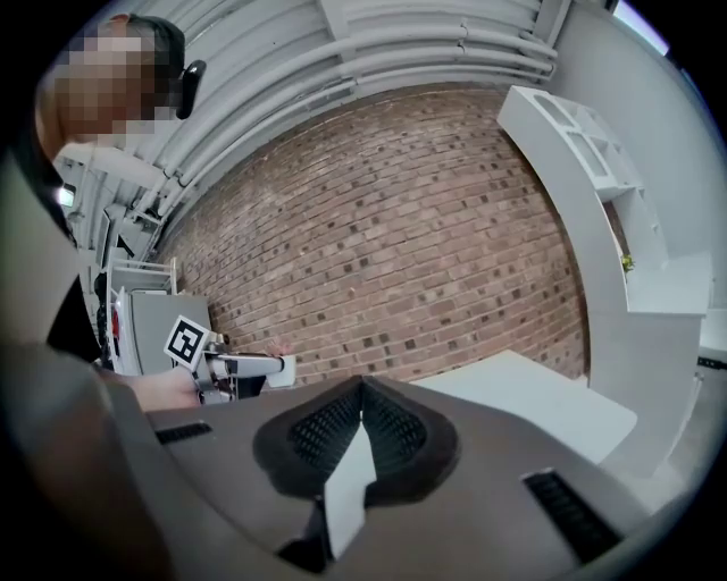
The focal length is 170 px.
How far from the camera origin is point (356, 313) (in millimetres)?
763

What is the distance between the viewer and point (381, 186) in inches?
30.11

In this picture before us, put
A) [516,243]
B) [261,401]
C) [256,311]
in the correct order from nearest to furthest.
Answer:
1. [261,401]
2. [516,243]
3. [256,311]

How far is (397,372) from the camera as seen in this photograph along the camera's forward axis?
717 millimetres

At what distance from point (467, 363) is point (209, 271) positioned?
1.684 meters

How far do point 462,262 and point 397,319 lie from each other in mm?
382

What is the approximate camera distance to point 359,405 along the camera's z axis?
9.8 centimetres

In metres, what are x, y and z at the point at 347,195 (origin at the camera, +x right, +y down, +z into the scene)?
(-0.102, -0.484, 0.796)

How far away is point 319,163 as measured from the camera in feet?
2.756

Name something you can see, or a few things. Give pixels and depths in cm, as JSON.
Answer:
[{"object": "pot", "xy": [286, 370], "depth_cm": 23.7}]

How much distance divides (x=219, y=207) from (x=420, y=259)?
1.491m

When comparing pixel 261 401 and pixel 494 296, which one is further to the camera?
pixel 494 296

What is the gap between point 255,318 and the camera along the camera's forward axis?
34.38 inches

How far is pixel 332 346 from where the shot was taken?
778 millimetres

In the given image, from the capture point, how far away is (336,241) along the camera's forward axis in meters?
0.794

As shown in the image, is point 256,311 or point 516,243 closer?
point 516,243

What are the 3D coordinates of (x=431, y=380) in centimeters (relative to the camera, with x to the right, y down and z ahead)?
(27.0, 38.0, 65.1)

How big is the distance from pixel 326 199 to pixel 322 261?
338mm
